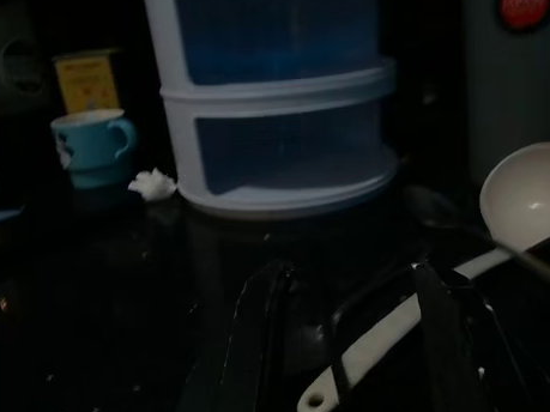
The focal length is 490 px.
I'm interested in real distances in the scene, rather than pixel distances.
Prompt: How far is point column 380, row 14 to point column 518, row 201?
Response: 25.9 cm

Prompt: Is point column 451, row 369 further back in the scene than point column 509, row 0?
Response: No

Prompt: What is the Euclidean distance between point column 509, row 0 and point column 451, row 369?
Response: 36.6 cm

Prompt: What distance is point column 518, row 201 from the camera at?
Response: 33.4 cm

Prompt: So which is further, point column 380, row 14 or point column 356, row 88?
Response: Point column 380, row 14

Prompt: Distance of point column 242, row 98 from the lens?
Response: 39.5 cm

